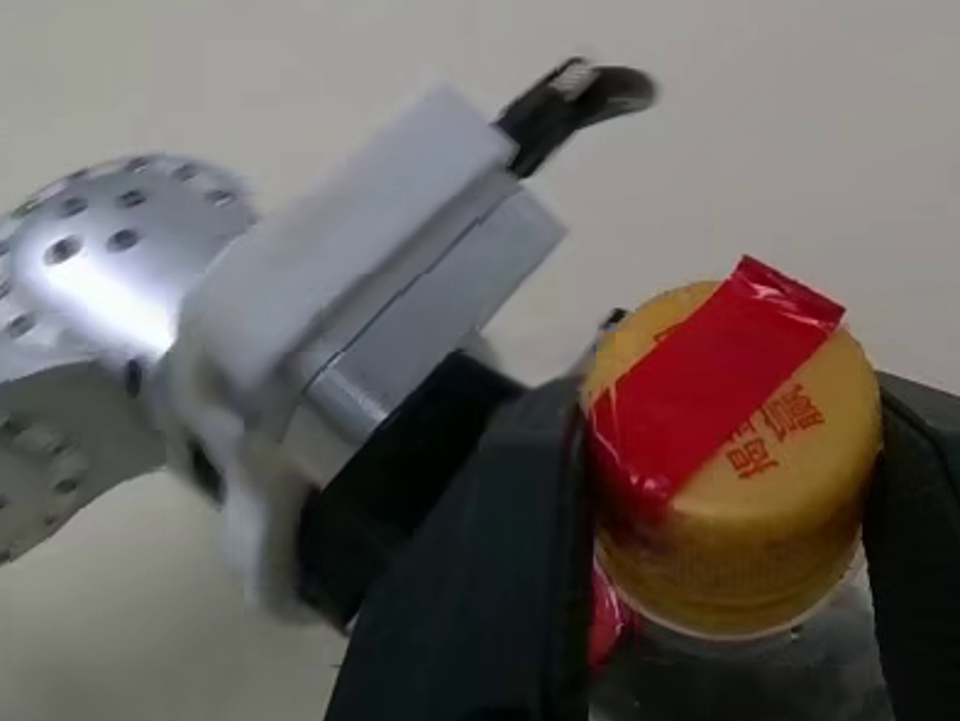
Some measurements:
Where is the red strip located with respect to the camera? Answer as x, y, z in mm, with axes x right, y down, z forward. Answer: [8, 5, 86]
